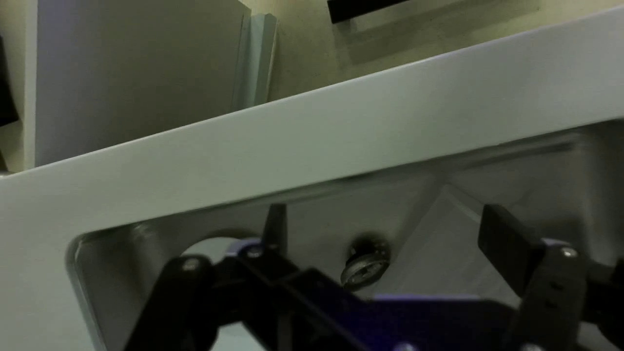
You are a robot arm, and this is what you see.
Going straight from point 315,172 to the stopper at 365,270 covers 235 millimetres.
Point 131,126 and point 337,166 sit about 469 millimetres from each other.
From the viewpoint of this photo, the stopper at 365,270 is 559 millimetres away.
